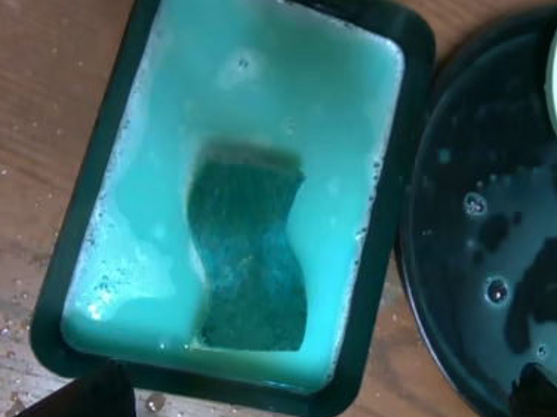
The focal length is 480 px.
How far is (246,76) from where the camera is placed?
32.1cm

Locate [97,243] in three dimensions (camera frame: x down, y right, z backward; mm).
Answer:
(21, -108, -298)

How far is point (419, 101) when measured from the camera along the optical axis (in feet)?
1.101

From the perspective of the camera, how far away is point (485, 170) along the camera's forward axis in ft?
1.164

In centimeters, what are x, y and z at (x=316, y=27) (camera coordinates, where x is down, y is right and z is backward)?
(-12.4, 2.6, -33.0)

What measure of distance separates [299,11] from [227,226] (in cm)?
15.5

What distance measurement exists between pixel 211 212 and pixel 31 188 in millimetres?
106

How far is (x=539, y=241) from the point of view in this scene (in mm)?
361

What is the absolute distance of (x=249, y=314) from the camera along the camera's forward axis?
0.953 feet

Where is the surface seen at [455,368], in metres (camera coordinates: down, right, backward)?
(0.117, 0.129, -0.337)

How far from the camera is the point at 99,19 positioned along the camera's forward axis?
31.4 cm

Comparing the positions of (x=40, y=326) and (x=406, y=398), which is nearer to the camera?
(x=40, y=326)

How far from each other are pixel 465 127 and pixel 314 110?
0.392ft

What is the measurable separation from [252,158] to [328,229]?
69mm

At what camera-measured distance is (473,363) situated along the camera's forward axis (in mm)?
343

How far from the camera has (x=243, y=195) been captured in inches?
11.92

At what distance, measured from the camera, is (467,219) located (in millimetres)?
350

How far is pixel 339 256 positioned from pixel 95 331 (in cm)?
15.8

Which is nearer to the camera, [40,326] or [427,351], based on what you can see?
[40,326]

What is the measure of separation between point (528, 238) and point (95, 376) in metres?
0.355

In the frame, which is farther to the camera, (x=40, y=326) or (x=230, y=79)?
(x=230, y=79)
